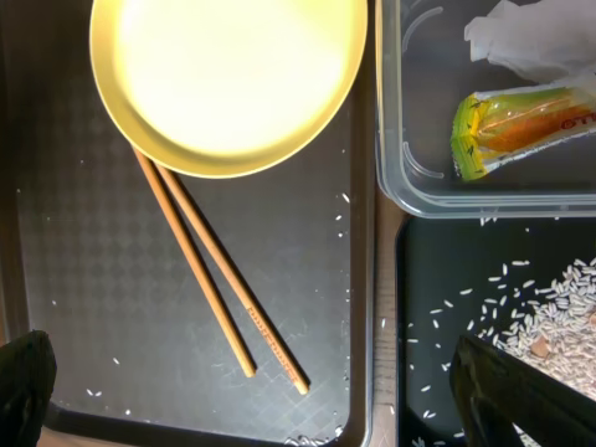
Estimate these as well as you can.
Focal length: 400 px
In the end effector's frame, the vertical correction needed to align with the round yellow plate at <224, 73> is 1.9 in up.
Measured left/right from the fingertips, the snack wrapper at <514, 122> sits 5.7 in right.
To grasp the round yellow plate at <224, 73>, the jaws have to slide left.
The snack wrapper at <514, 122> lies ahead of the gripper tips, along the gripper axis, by 5.9 in.
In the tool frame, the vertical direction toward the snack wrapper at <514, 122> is up.
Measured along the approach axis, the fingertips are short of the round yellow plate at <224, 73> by 8.8 in.
